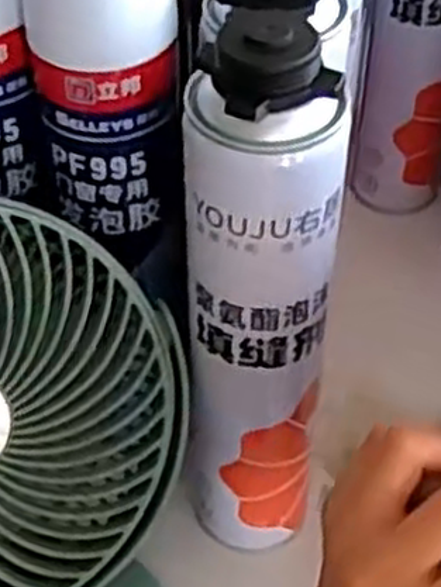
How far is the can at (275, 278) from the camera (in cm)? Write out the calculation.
Opposite edges: (262, 12), (262, 550)
Physical size ≈ 24.6 cm
Apparent size = 550 - 12 = 538 px
Focal length ≈ 1000 px
Distance = focal length * physical size / apparent size = 1000 * 24.6 / 538 = 45.7 cm
